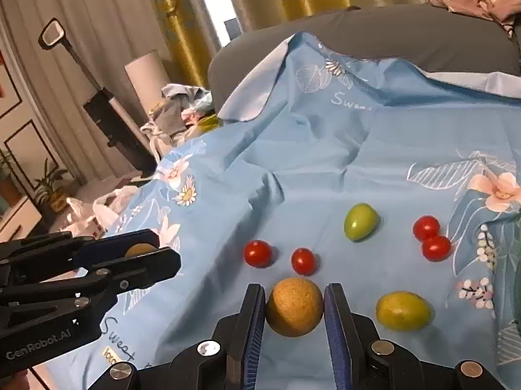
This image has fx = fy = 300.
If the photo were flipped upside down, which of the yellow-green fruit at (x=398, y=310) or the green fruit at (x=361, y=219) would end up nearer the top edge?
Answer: the yellow-green fruit
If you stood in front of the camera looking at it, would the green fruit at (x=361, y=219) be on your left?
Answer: yes
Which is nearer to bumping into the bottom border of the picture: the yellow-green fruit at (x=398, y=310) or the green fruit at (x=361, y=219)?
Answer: the yellow-green fruit
